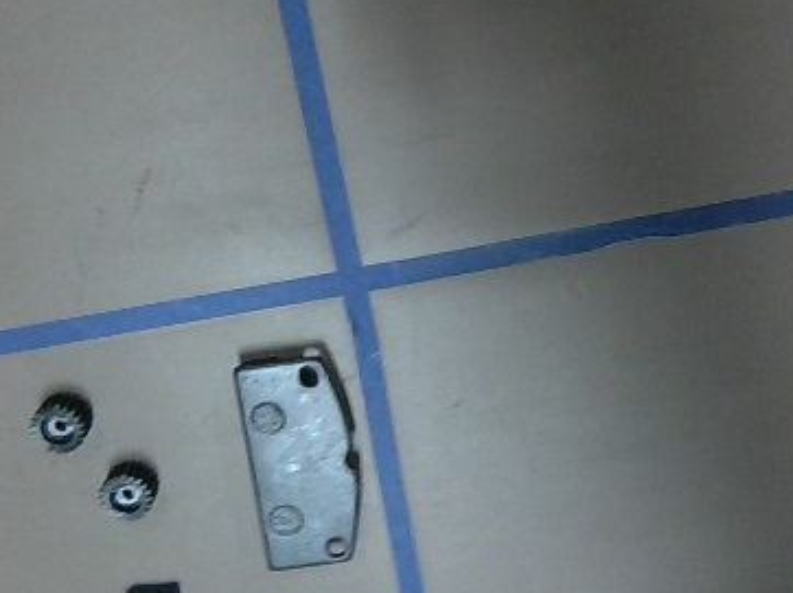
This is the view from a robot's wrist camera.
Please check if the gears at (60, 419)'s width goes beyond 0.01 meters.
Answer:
Yes
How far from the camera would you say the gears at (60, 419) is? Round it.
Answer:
Close to 40 centimeters.
